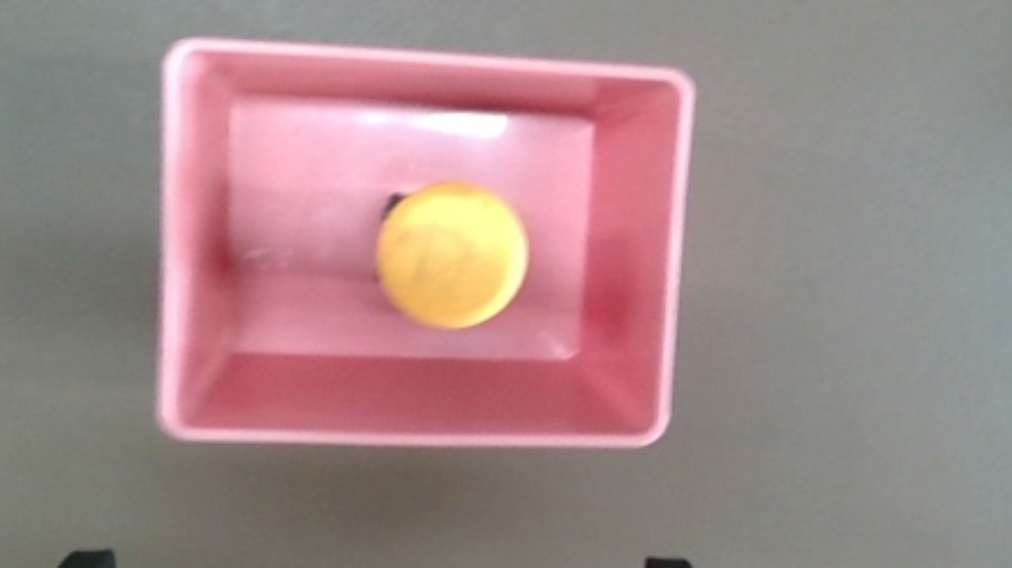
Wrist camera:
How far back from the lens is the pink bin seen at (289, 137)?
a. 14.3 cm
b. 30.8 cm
b
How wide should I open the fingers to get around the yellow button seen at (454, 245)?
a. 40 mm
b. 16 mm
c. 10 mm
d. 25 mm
a
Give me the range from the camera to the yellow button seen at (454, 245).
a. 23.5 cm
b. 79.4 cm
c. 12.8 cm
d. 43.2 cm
a
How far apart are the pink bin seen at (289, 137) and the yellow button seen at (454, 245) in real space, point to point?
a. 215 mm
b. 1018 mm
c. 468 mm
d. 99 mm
d
